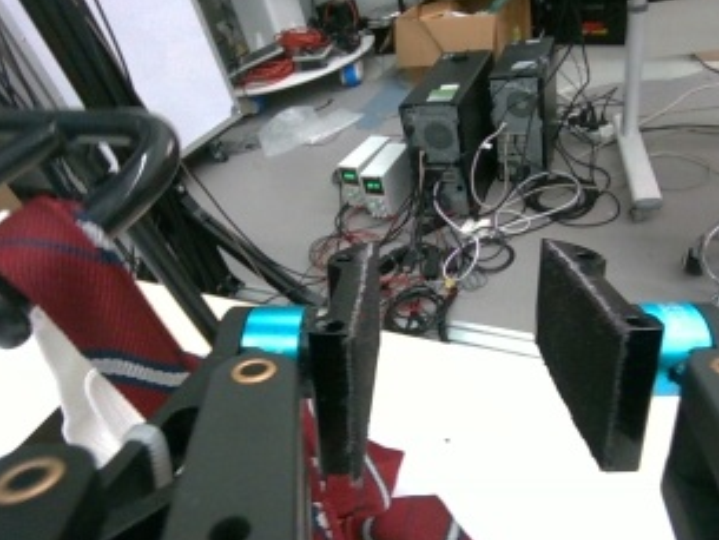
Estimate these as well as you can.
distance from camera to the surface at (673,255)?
Approximately 118.0 cm
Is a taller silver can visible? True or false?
False
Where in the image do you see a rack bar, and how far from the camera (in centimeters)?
(137,161), 10.5 cm
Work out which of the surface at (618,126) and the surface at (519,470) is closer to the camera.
The surface at (519,470)
